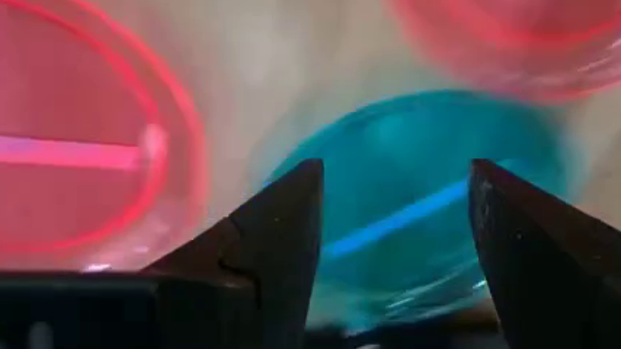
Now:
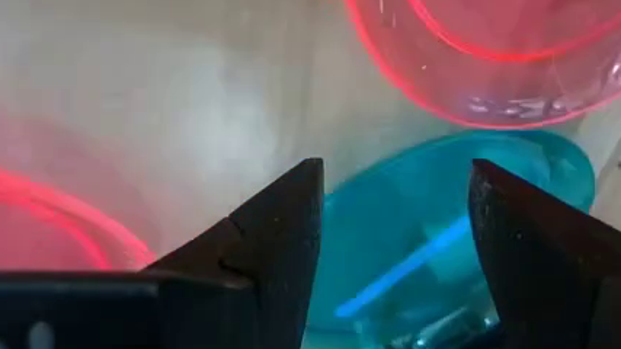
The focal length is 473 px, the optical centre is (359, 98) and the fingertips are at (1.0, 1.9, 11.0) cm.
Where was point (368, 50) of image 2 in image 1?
[394, 8]
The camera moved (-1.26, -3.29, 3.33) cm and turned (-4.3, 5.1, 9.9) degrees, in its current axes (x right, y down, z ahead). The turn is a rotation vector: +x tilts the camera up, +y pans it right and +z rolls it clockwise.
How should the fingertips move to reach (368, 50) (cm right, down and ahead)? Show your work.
Match in image 1: (394, 8)
Lens distortion: small
Corrected for the turn = (394, 8) rotated by (4.3, -5.1, -9.9) degrees = (333, -30)
Shift in y = -30 - 50 = -80 px
Pixels from centre = -30 - 98 = -128 px
Depth = (focal length × move down - pixels from centre × move ahead) / shift = (473 × (-3.29) - (-128) × 3.33) / (-80) = (-1556.17 - (-426.24)) / (-80) = -1129.93 / (-80) = 14.1 cm
Right of the camera = (x - centre x) × depth / focal length = (368 - 359) × 14.1 / 473 = 0.3 cm
Down from the camera = (y - centre y) × depth / focal length = (50 - 98) × 14.1 / 473 = -1.4 cm
From the fingertips = (right, down, depth) - fingertips = (0.3, -1.4, 14.1) - (1.0, 1.9, 11.0) = (-0.7, -3.3, 3.1) cm
Would the fingertips close on that exact spot? no
